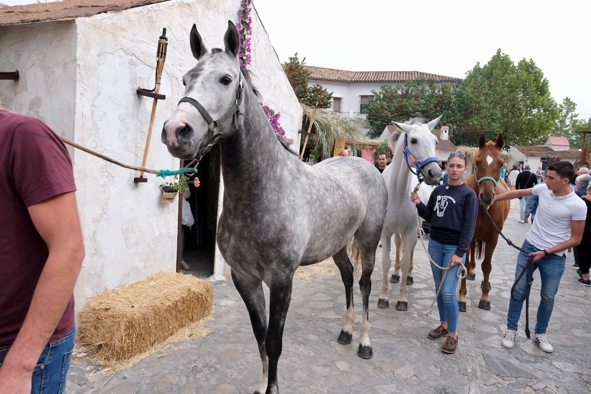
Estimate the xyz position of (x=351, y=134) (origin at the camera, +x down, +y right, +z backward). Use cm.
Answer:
(-195, 176, -1075)

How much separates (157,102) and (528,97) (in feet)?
126

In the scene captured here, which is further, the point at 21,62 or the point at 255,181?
the point at 21,62

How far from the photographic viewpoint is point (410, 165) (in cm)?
423

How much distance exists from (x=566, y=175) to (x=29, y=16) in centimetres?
543

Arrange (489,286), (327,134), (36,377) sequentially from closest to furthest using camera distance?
(36,377) → (489,286) → (327,134)

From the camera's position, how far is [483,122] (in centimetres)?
2808

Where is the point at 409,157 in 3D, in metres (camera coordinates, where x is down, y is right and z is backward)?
(-0.48, 1.40, -4.21)

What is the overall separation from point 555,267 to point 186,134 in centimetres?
374

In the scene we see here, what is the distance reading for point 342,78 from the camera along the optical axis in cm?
3809

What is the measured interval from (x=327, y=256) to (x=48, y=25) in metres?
3.25

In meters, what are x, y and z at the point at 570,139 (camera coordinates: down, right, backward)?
(-12.35, 58.77, -73.69)

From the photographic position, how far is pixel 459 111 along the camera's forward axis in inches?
1147

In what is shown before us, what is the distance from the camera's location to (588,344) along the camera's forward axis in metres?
3.80

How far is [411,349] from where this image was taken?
3553 millimetres

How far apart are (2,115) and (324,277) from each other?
17.5ft

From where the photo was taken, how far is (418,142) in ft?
13.1

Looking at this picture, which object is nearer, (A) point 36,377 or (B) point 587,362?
(A) point 36,377

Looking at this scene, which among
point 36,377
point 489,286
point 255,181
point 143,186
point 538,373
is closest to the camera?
point 36,377

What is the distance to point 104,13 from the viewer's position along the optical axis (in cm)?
330

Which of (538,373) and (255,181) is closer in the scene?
(255,181)

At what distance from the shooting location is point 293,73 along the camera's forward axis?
53.4 feet

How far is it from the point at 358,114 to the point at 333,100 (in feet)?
10.5
